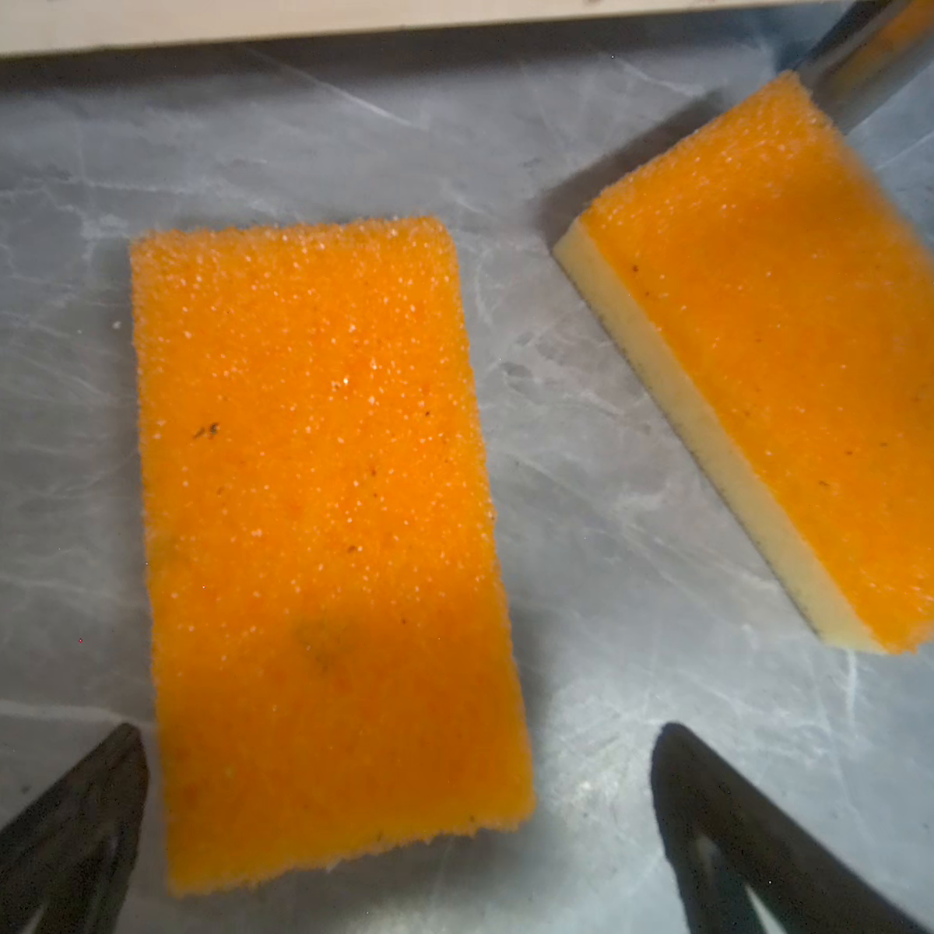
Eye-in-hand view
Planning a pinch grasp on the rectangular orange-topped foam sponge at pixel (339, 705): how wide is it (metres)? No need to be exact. 0.07 m
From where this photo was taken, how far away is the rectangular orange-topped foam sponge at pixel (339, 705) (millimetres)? 97 mm
